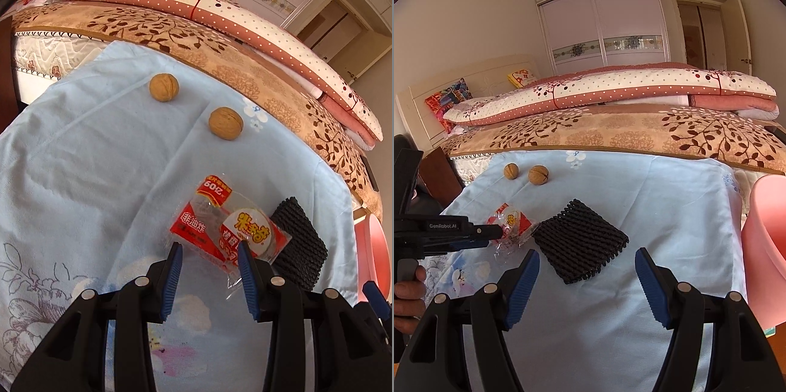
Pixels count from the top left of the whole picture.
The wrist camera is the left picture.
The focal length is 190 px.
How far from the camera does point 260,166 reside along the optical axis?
210 mm

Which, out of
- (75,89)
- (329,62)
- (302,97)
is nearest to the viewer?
(75,89)

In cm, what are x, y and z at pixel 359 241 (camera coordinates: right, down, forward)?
(32.1, 9.0, 25.3)

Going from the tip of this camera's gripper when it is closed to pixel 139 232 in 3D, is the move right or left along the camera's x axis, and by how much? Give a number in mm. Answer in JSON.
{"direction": "left", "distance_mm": 49}

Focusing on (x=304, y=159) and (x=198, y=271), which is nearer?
(x=198, y=271)

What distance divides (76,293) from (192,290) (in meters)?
0.082

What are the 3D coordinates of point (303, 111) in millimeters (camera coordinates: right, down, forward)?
(258, -209, 365)

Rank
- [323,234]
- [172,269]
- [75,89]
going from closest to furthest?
[172,269] < [75,89] < [323,234]

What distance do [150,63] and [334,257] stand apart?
1.253 feet

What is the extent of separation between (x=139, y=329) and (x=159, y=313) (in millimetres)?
14

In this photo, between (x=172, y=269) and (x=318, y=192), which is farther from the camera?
(x=318, y=192)

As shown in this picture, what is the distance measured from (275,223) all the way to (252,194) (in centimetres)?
3.9

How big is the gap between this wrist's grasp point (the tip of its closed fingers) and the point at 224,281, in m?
0.033

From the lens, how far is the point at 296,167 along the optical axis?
249 millimetres

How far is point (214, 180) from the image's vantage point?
0.443ft

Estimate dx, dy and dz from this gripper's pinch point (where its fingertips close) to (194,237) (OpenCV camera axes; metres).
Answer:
(-0.010, -0.009, -0.006)

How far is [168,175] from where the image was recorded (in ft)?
0.508

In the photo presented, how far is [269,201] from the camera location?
0.637ft

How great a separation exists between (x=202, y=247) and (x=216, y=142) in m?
0.118

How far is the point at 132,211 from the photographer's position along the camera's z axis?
129mm

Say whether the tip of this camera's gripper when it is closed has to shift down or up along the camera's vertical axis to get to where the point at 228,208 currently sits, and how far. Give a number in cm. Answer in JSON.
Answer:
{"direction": "up", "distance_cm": 2.8}

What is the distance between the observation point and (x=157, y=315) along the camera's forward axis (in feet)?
0.207

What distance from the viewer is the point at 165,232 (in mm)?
133

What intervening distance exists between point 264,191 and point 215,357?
0.172 m

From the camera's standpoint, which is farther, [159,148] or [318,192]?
[318,192]

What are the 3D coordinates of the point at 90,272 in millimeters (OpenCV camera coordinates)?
(-69, 48, 99)

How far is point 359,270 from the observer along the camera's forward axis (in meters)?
0.225
